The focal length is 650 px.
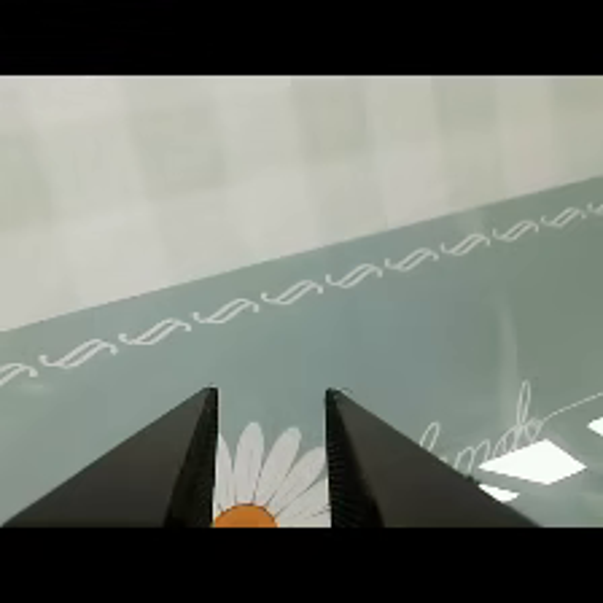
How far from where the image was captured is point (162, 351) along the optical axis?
0.947 feet

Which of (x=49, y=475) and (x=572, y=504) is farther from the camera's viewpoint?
(x=572, y=504)

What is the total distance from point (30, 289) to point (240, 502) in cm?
13.6

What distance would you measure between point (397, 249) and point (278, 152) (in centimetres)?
7.8

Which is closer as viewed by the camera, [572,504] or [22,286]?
[22,286]

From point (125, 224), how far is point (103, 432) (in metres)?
0.091

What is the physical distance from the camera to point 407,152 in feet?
1.060

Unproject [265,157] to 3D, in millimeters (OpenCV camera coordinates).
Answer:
(-7, -71, 297)

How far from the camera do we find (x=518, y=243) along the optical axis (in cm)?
35.2

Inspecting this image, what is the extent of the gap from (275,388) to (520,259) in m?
0.155

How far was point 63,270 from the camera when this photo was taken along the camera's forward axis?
27.1 centimetres

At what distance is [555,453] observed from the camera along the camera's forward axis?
14.68 inches

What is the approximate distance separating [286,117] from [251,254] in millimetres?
66

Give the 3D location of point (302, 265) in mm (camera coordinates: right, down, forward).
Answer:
(10, -22, 309)

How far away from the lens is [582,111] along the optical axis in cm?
36.0

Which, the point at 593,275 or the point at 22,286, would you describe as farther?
the point at 593,275

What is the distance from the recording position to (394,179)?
0.322 m

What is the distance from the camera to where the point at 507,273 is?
0.351 m

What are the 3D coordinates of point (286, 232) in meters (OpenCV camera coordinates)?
(0.003, -0.037, 0.304)

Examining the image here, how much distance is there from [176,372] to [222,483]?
0.057m

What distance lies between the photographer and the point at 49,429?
275mm
